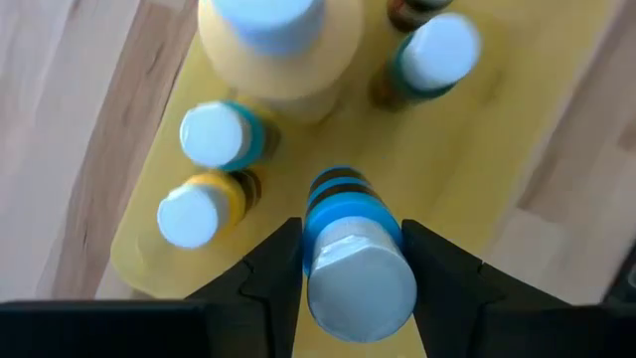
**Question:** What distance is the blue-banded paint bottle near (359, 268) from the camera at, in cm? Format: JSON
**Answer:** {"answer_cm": 8}

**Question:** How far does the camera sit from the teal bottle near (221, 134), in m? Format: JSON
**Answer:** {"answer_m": 0.13}

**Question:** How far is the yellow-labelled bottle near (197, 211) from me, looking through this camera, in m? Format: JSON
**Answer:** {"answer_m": 0.14}

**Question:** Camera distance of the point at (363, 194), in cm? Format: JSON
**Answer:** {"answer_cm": 11}

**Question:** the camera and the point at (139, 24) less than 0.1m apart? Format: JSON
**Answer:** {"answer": false}

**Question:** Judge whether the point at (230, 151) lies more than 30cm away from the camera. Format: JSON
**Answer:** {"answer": false}

